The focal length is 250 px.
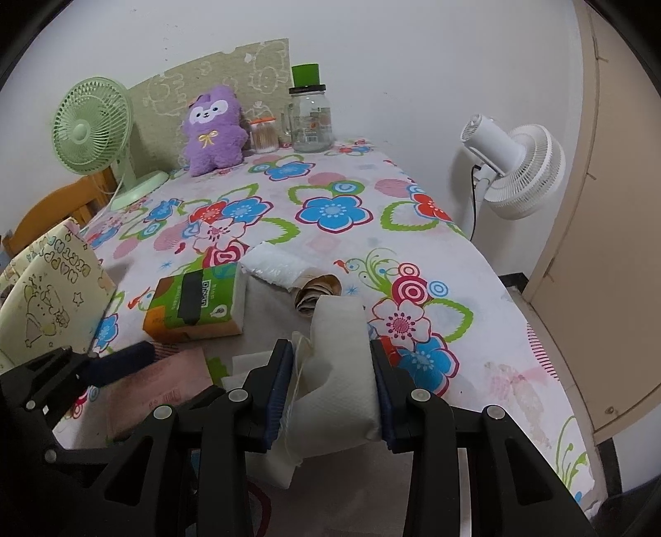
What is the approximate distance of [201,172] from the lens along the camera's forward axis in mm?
444

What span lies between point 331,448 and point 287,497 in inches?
1.79

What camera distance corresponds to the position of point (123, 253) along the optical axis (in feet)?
0.85

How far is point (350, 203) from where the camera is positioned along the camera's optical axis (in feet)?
0.92

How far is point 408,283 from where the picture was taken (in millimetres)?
183

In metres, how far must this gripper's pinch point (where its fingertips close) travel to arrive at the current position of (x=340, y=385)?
0.04

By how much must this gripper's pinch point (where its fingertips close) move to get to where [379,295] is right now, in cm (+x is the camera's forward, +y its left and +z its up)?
(4.8, -3.5, 2.7)

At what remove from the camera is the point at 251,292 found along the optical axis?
185mm

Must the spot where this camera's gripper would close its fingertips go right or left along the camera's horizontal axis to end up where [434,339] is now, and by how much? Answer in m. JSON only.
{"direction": "right", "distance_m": 0.065}

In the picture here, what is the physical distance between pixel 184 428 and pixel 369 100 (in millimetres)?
681

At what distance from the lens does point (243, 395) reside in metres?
0.08

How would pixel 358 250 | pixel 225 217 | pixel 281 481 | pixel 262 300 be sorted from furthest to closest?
pixel 225 217 > pixel 358 250 > pixel 262 300 > pixel 281 481

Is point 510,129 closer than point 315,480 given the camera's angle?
No

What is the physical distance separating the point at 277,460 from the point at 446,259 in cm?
19.2

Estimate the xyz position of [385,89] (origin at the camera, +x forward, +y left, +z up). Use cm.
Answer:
(48.5, -14.0, 47.8)

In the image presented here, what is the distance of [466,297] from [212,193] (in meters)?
0.37

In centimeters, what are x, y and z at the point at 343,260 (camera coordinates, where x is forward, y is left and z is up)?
(20.7, -1.3, 1.8)

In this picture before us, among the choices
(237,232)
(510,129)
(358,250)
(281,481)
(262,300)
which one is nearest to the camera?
(281,481)

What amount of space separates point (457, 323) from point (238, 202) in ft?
0.96

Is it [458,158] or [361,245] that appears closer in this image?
[361,245]

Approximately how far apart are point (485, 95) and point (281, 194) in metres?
0.68

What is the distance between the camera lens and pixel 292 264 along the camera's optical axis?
0.18 m

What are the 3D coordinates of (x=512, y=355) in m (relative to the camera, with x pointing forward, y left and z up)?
(0.129, -0.119, -0.047)

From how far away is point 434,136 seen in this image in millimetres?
577

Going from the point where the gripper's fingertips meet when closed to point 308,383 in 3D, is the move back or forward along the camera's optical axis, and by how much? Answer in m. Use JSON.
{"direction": "back", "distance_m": 0.035}

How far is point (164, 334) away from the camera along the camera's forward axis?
0.472 feet

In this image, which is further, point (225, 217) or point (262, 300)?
point (225, 217)
